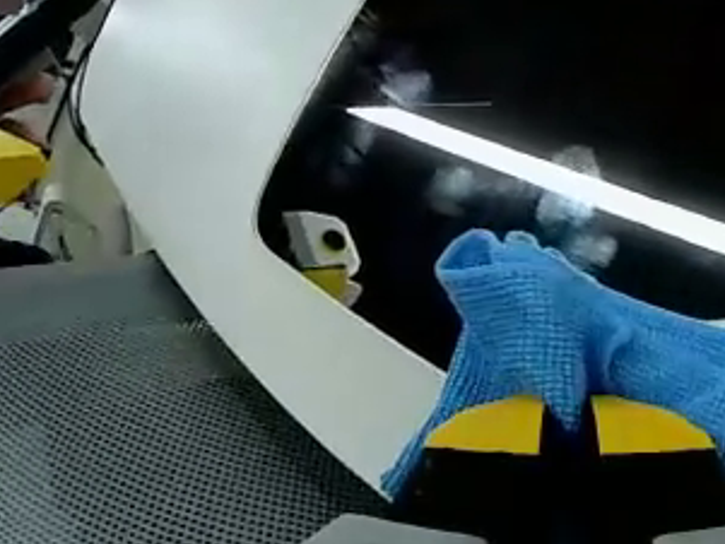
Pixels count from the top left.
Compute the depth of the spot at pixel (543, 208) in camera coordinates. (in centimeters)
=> Approximately 14.3 cm.
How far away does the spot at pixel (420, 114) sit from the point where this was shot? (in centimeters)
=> Approximately 18.0 cm.
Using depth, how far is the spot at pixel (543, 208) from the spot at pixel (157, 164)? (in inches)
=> Approximately 10.9 in.
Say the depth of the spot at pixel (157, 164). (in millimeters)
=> Approximately 328 mm.
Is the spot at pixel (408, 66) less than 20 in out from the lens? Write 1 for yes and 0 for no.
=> 1
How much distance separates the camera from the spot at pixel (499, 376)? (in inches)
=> Approximately 4.4 in.
